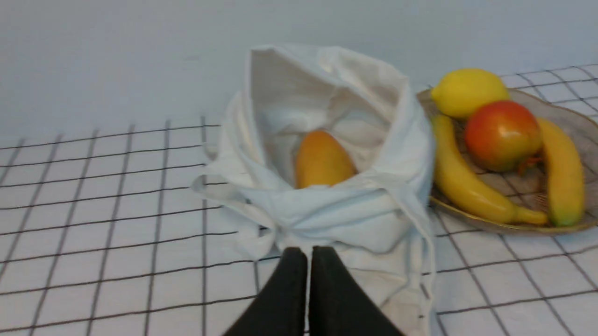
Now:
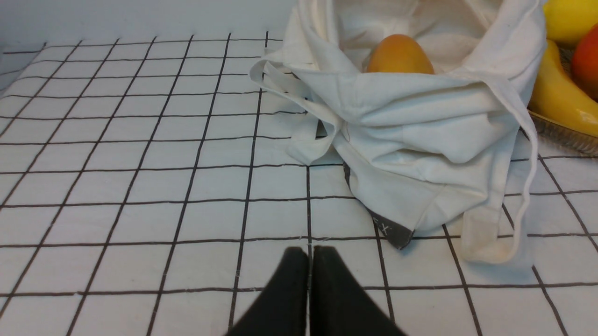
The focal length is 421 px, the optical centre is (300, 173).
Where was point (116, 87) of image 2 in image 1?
[65, 191]
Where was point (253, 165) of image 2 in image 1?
[206, 265]
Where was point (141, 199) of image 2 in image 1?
[107, 312]
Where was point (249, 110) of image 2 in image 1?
[196, 205]
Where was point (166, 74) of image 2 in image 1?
[112, 172]
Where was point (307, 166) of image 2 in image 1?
[255, 261]
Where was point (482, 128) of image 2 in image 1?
[392, 223]
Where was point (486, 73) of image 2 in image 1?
[389, 175]
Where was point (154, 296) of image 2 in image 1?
out of view
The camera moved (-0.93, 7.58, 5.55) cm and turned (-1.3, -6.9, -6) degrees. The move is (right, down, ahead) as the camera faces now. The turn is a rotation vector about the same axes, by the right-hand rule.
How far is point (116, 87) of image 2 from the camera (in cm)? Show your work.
In image 1: (65, 191)
Lens distortion: small
With the camera's turn undone = (65, 191) rotated by (1.3, 6.9, 6) degrees = (127, 160)
Disparity in y = 160 − 87 = 73 px
Pixels from centre = 160 − 173 = -13 px
Depth = (focal length × move down − pixels from centre × move ahead) / disparity = (421 × 7.58 − (-13) × 5.55) / 73 = (3191.18 − (-72.15)) / 73 = 3263.33 / 73 = 44.7 cm
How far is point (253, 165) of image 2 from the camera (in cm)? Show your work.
In image 1: (206, 265)
Lens distortion: small
With the camera's turn undone = (206, 265) rotated by (1.3, 6.9, 6) degrees = (250, 246)
Disparity in y = 246 − 165 = 81 px
Pixels from centre = 246 − 173 = 73 px
Depth = (focal length × move down − pixels from centre × move ahead) / disparity = (421 × 7.58 − 73 × 5.55) / 81 = (3191.18 − 405.15) / 81 = 2786.03 / 81 = 34.4 cm
